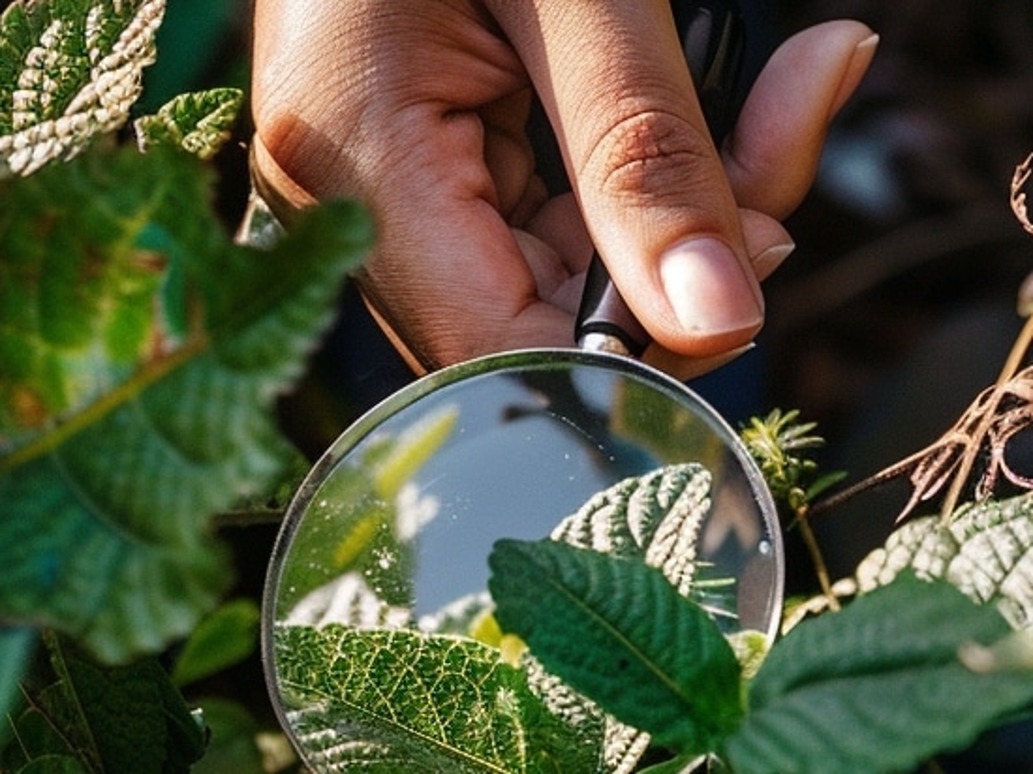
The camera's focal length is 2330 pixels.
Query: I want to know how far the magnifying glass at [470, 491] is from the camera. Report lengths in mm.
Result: 345 mm
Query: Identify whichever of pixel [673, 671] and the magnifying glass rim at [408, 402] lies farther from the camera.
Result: The magnifying glass rim at [408, 402]
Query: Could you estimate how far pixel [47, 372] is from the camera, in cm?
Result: 24.3 cm
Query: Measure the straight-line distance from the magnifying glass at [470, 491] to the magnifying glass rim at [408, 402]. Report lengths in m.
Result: 0.016 m
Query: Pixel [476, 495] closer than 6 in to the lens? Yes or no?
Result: No
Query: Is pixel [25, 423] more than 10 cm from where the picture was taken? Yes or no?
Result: Yes
